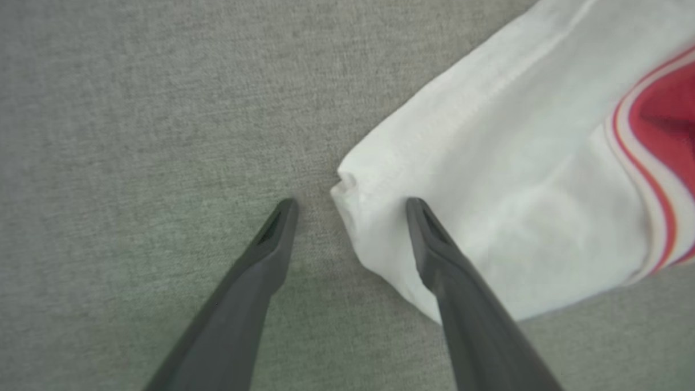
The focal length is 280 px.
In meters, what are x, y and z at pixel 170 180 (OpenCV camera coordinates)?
(-0.060, -0.005, 0.092)

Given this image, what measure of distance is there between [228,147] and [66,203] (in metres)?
0.06

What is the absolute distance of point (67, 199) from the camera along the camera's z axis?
89 millimetres

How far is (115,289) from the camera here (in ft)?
0.31

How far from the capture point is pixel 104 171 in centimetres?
9.0

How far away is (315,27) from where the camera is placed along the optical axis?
9.5 centimetres

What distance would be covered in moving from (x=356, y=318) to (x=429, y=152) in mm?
67

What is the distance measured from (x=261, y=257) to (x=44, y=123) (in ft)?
0.30

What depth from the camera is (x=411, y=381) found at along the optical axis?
11.3cm

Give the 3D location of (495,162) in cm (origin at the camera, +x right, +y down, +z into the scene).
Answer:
(5.2, -1.2, 9.9)

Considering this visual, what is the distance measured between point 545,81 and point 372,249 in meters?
0.09

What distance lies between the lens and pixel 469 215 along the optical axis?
0.10m

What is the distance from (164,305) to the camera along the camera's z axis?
96mm

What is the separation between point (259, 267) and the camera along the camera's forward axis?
7.3cm

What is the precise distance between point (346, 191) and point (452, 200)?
3.8cm

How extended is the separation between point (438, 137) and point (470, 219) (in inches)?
1.23

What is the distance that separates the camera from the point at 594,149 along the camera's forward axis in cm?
10.2

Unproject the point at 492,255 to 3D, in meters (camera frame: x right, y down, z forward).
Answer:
(0.053, 0.022, 0.102)
